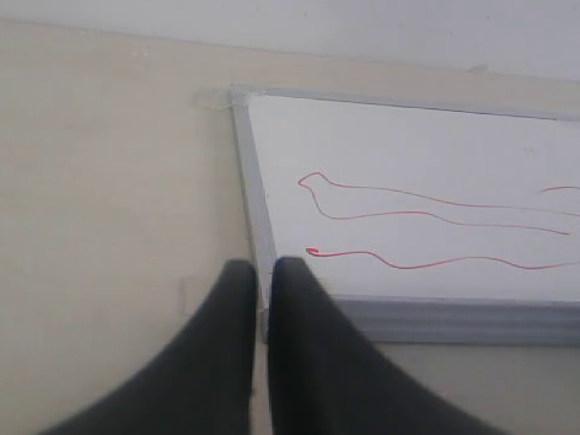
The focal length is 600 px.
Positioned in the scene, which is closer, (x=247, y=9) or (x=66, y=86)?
(x=66, y=86)

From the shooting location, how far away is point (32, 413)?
11.50 inches

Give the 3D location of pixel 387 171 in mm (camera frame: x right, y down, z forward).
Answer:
(79, -38, 492)

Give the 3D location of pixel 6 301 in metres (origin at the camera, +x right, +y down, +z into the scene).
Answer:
(-0.159, 0.047, 0.341)

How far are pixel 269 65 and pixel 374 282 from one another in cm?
34.9

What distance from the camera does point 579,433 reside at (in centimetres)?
32.9

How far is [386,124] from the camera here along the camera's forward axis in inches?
22.06

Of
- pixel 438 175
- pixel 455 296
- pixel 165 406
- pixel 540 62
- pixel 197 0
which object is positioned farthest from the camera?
pixel 540 62

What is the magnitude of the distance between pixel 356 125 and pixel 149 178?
203mm

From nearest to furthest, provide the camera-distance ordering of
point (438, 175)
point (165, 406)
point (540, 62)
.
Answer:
1. point (165, 406)
2. point (438, 175)
3. point (540, 62)

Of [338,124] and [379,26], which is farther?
[379,26]

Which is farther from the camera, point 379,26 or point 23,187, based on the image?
point 379,26

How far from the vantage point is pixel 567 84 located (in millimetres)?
761

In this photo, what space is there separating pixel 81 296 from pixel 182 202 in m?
0.105

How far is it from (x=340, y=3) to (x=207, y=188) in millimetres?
327

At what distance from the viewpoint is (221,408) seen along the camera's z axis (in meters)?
0.067

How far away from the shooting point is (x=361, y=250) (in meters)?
0.408

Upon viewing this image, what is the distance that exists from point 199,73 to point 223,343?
548 millimetres

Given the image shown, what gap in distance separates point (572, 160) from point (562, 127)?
0.065 meters

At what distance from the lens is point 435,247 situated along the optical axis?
42.2cm

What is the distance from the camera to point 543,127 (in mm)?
603

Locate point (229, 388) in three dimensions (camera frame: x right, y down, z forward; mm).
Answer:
(-7, 20, 72)

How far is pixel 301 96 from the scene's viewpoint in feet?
1.897
